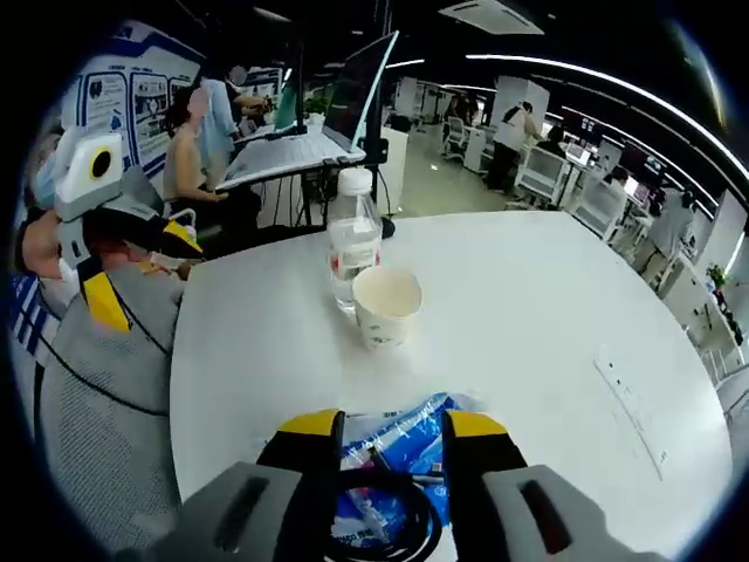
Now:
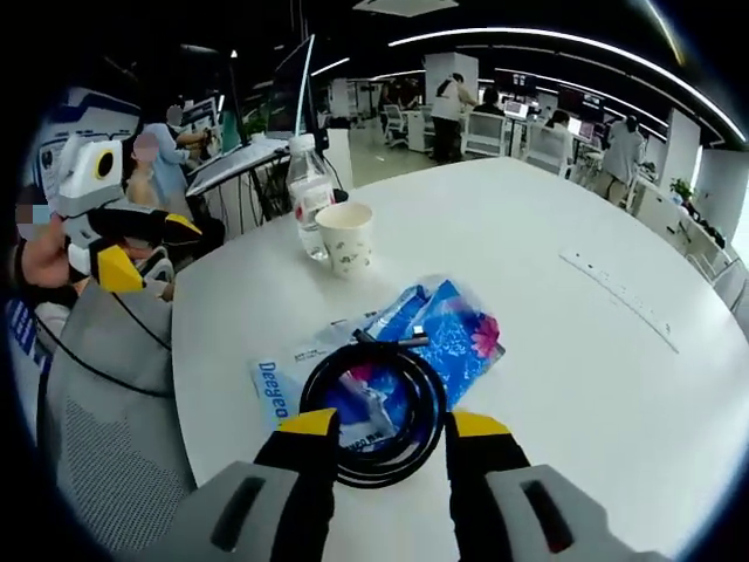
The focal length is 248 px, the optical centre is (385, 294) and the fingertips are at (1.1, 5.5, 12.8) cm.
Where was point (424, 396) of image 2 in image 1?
[422, 522]
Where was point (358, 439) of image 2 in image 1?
[349, 533]
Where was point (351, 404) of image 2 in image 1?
[350, 504]
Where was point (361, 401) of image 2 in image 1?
[360, 509]
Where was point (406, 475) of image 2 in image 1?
out of view
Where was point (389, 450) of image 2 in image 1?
[377, 550]
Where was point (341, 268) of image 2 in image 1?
[369, 342]
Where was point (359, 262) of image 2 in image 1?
[391, 344]
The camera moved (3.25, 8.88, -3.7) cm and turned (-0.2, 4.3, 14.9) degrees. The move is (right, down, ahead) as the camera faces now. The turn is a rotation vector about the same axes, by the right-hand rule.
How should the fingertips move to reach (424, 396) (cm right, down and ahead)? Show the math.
Same point in image 1: (422, 522)
Lens distortion: too large to triangulate
Depth by eye: about 15.8 cm
Right of the camera: about 2.6 cm
Down from the camera: about 7.0 cm
Offset = (right, down, depth) - fingertips = (2.6, 7.0, 15.8) - (1.1, 5.5, 12.8) = (1.5, 1.5, 3.0) cm
If I closed now, would that point be between the fingertips? no
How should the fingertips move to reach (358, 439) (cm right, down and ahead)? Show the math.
Same point in image 1: (349, 533)
Lens distortion: too large to triangulate
Depth by eye: about 17.1 cm
Right of the camera: about -2.2 cm
Down from the camera: about 11.5 cm
Offset = (right, down, depth) - fingertips = (-2.2, 11.5, 17.1) - (1.1, 5.5, 12.8) = (-3.3, 6.0, 4.3) cm
If I closed now, would that point be between the fingertips? no
